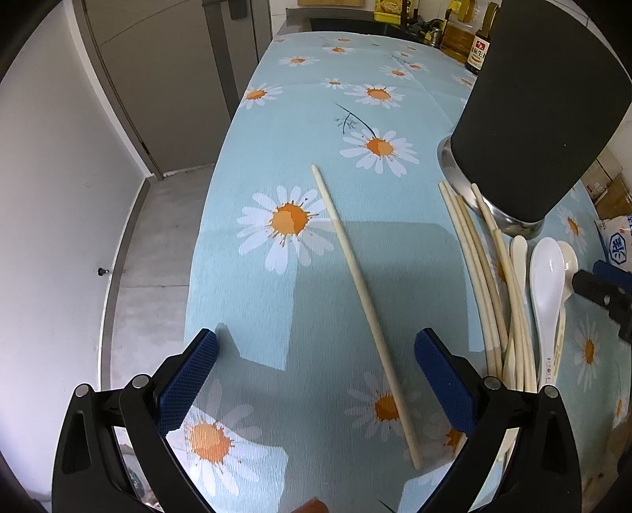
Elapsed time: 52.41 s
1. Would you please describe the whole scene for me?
A gripper with two blue-padded fingers is held open over a table covered in a light blue cloth with a daisy print. A single thin wooden stick lies between the fingers, with more sticks and some spoons grouped to the right near a large black cylindrical object. Bottles stand at the far end, and a pale floor and a grey door can be seen on the left.
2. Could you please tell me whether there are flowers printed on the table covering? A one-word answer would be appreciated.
Yes
3. What's the depth to the lone chopstick near (365, 304)?
approximately 4.7 inches
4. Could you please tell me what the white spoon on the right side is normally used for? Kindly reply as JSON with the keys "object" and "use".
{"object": "white spoon", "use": "scooping, stirring or eating food"}
5. Is it the case that the spot at pixel (161, 145) lies farther from the camera than the spot at pixel (506, 214)? Write 1 for yes and 0 for no.
1
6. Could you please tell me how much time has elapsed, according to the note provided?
The elapsed time is 52.41 s.
7. Checking: how far is the daisy cloth near (296, 118) from my camera right now?
approximately 7.4 inches
